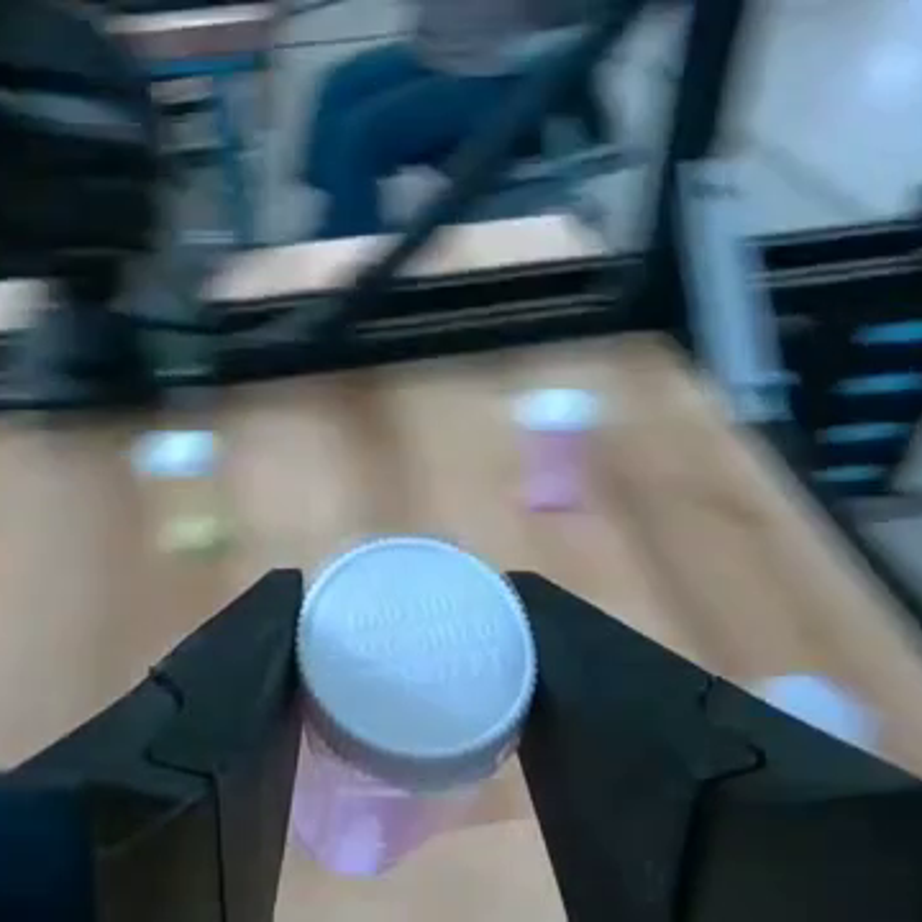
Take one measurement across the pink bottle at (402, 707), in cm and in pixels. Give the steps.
Physical span ≈ 2.3 cm
Edge pixels: (306, 704), (526, 711)
Span in pixels = √((526 - 306)² + (711 - 704)²) = 220 px
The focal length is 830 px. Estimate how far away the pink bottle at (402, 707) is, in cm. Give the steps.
Distance = focal length · physical span / span in pixels = 830 · 2.3 / 220 = 8.7 cm
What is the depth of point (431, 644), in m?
0.091
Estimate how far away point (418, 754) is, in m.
0.085
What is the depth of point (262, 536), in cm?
42.2
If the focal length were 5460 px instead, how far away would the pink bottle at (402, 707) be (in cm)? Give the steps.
Distance = focal length · physical span / span in pixels = 5460 · 2.3 / 220 = 57.1 cm
